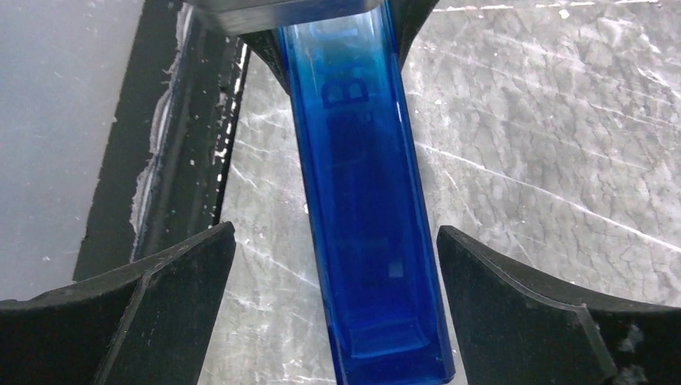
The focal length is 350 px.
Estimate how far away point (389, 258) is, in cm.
16.3
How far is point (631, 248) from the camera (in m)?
0.218
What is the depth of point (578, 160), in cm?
23.7
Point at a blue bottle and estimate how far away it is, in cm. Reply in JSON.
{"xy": [391, 349], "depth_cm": 15.5}
